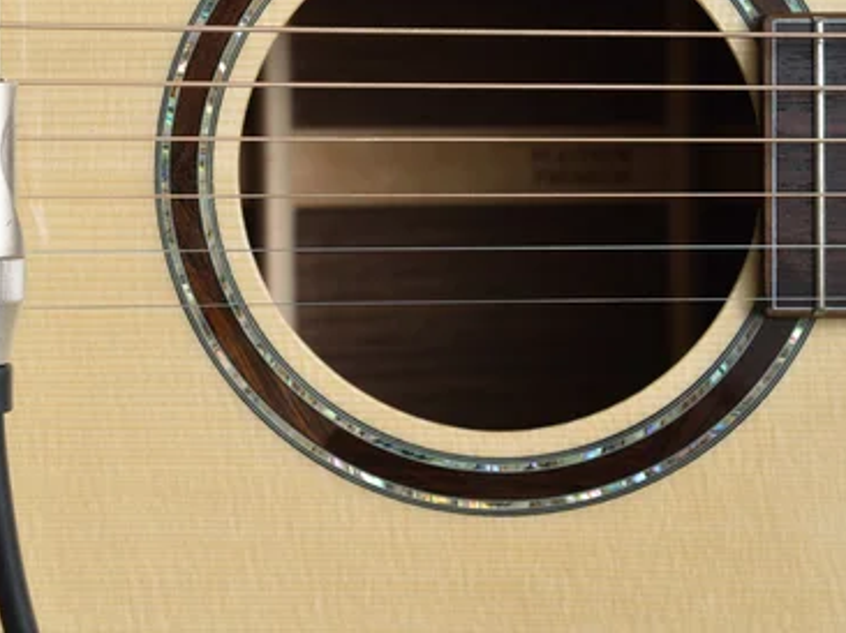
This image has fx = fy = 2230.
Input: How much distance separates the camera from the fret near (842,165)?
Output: 0.401 meters
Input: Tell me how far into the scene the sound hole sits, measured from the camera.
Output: 0.493 meters
